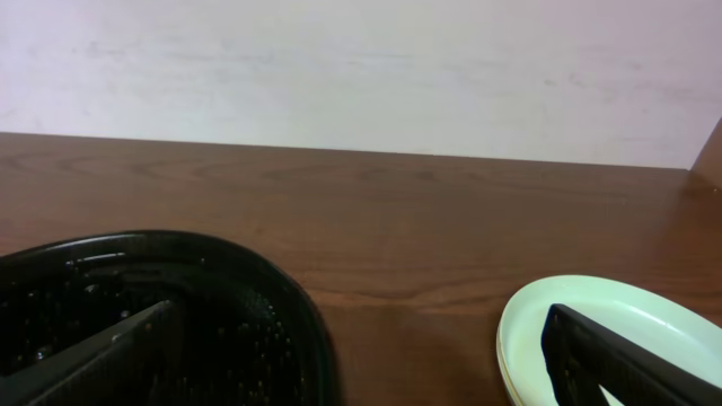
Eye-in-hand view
pixel <598, 97> z-depth = 0.576 meters.
estimated 3D distance, pixel <547, 193> to pixel <27, 185> = 0.712 meters.
pixel <547, 193>/pixel <666, 171> farther from lens = Pixel <666, 171>.
pixel <27, 185>/pixel <578, 296> farther from lens = Pixel <27, 185>.
pixel <84, 217> depth estimate = 0.419 meters.
Euclidean pixel <666, 171>–pixel <578, 296> = 0.472 meters.
pixel <696, 319> camera range = 0.286 meters.
